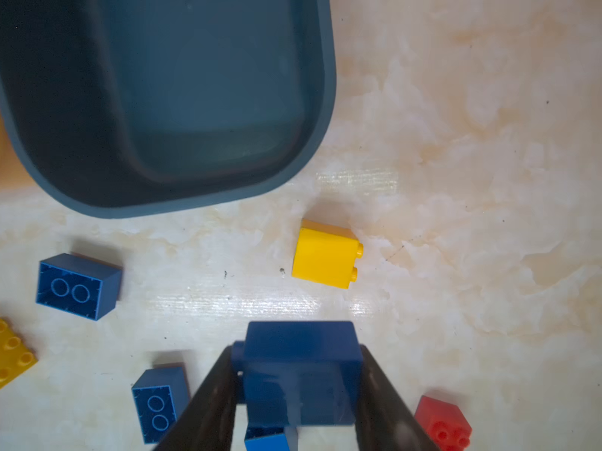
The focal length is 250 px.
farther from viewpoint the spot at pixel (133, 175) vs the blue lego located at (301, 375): The spot at pixel (133, 175).
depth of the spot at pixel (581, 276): 19.7cm.
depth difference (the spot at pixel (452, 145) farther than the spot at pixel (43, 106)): 5.0cm.
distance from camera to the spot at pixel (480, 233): 19.2cm.
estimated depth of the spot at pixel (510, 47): 16.9cm.
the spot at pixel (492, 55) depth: 17.0cm.
